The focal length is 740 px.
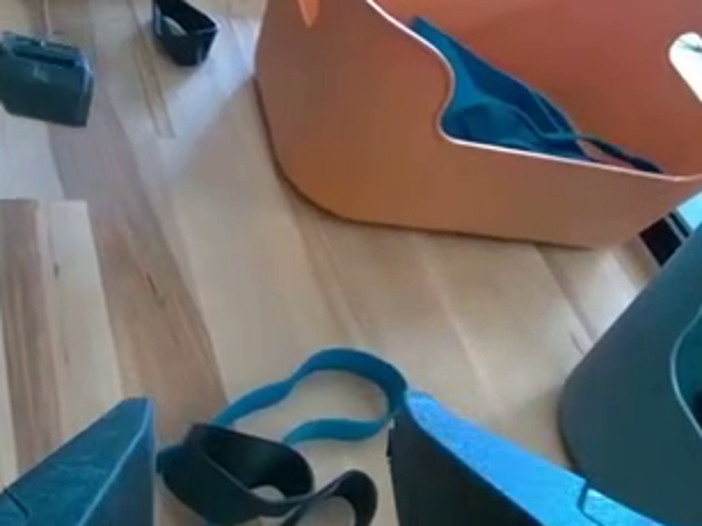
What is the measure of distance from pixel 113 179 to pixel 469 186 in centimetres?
17.7

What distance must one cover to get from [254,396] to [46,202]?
13.2 cm

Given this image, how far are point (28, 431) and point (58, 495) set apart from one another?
0.211 meters

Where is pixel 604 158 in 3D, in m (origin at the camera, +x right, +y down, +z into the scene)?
(0.152, -0.063, 0.496)

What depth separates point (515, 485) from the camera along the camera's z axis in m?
0.078

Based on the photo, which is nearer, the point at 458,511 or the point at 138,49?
the point at 458,511

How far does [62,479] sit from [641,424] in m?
0.295

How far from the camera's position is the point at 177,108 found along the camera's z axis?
406 millimetres

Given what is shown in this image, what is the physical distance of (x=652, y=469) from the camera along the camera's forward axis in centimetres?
32.1

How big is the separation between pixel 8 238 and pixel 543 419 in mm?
265

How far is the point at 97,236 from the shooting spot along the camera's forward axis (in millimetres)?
325

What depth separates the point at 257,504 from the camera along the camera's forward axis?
24.8 centimetres

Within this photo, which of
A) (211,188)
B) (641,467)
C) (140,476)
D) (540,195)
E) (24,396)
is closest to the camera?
(140,476)

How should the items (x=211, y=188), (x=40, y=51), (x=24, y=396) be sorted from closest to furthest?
(x=40, y=51), (x=24, y=396), (x=211, y=188)

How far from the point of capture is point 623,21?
531 millimetres

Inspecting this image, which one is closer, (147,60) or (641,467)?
(641,467)

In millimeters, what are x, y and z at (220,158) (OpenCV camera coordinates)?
(-70, -56, 395)

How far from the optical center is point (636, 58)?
1.730 ft

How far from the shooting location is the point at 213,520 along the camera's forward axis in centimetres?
25.0

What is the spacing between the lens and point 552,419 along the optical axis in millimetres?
381

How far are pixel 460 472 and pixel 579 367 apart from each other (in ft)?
1.019

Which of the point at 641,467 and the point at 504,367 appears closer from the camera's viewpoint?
the point at 641,467

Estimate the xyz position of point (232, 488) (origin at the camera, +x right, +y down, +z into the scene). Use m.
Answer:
(-0.040, 0.077, 0.246)
